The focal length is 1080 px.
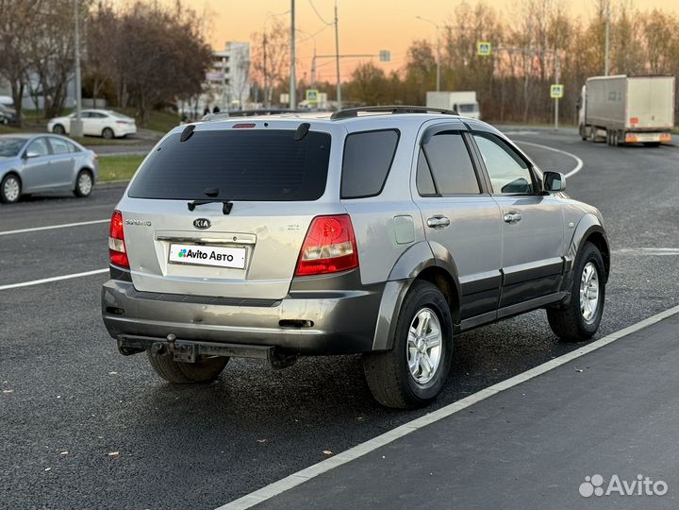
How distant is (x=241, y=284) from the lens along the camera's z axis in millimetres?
5883

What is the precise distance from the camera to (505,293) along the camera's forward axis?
723 centimetres

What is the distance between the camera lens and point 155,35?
69750 millimetres

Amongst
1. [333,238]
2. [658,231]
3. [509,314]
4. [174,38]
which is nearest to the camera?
[333,238]

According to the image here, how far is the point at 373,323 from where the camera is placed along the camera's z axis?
5941mm

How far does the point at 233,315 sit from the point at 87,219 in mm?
13071

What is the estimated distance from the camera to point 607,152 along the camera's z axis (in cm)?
4222

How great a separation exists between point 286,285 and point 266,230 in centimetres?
31

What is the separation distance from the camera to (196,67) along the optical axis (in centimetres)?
7556

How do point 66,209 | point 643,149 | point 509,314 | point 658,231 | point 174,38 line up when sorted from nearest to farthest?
point 509,314, point 658,231, point 66,209, point 643,149, point 174,38

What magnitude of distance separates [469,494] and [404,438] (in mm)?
944

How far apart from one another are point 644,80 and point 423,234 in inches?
1673

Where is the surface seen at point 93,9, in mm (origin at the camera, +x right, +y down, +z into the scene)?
(-16650, -16586, 73000)

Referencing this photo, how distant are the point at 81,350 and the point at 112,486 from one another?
3.17m

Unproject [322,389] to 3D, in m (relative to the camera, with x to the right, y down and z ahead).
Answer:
(-0.11, 0.86, 6.86)

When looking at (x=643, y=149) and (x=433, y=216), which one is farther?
(x=643, y=149)

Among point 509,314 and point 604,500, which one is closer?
point 604,500

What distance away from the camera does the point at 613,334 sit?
8398mm

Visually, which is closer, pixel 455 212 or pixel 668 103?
pixel 455 212

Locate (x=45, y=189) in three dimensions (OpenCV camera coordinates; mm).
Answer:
(-6256, -1396, 22938)

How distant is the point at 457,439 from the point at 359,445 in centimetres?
52

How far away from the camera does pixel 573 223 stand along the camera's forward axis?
8.12m

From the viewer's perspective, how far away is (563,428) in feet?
19.1
